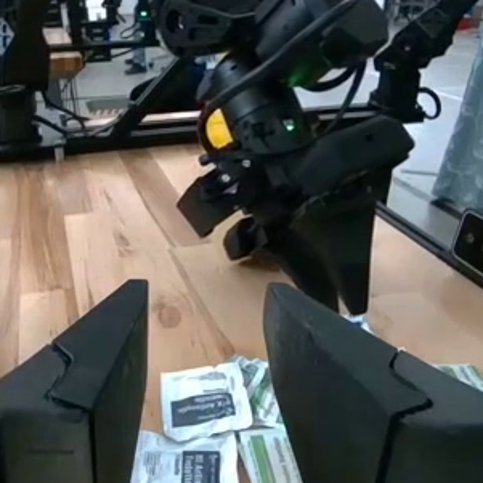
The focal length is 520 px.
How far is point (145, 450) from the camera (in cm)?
26.7
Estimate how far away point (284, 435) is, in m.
0.27
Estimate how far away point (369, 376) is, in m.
0.07
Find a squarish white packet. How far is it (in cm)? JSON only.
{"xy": [204, 400], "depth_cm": 29.5}
